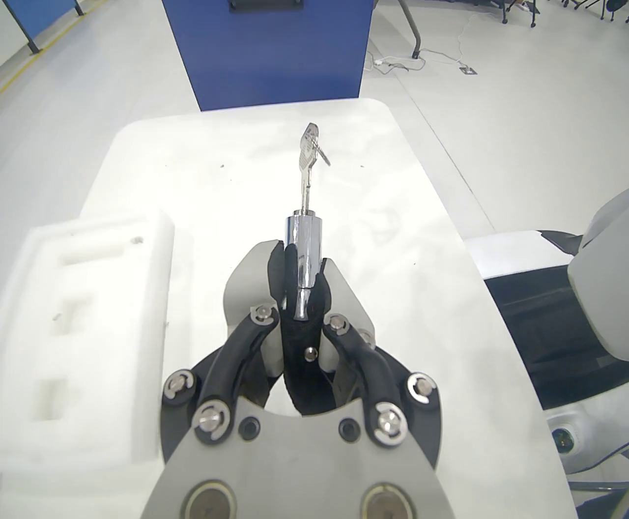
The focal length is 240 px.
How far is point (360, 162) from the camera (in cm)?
42.4
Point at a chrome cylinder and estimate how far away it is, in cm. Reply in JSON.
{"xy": [302, 227], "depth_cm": 11.5}
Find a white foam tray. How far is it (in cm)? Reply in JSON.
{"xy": [86, 296], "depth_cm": 27.4}
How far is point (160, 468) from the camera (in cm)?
21.4
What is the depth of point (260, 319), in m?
0.09
